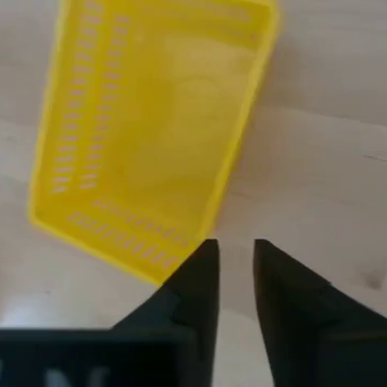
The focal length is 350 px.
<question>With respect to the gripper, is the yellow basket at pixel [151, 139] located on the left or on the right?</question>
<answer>left</answer>
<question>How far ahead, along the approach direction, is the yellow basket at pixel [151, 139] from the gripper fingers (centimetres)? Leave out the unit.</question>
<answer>14.2</answer>
